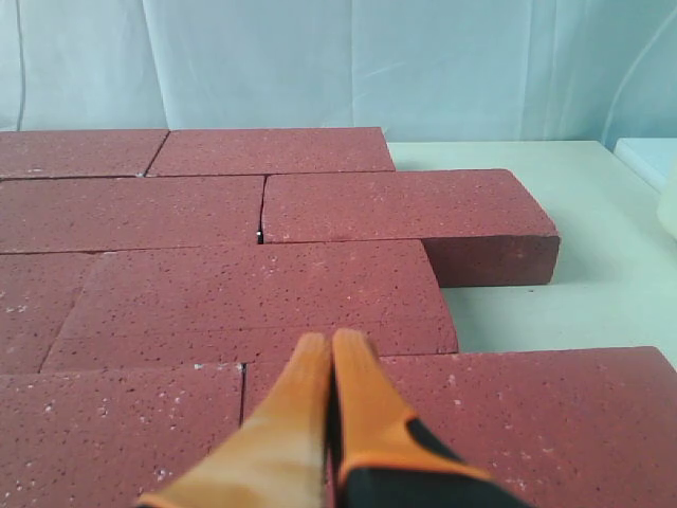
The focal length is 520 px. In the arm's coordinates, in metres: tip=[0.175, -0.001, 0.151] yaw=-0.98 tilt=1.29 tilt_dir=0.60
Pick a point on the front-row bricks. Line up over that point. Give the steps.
Front-row bricks: at (529, 414)
Where the gripper would land: below the picture
Gap right in the picture ≈ 0.098 m
Gap up in the picture ≈ 0.083 m
Picture right, in the arm's axes = (cos(yaw), sin(yaw)) = (cos(-0.98), sin(-0.98)) = (0.557, -0.830)
Picture up, in the arm's axes = (-sin(yaw), cos(yaw)) = (0.830, 0.557)
Move = gap right × picture right + gap up × picture up = 0.098 × (0.557, -0.830) + 0.083 × (0.830, 0.557) = (0.123, -0.035) m
New position = tip + move = (0.175, -0.001) + (0.123, -0.035) = (0.298, -0.036) m
Length of the move = √(0.123² + (-0.035)²) = 0.128 m
Lined up before the move (within 0.02 m)? 0.128 ≥ 0.02, so no
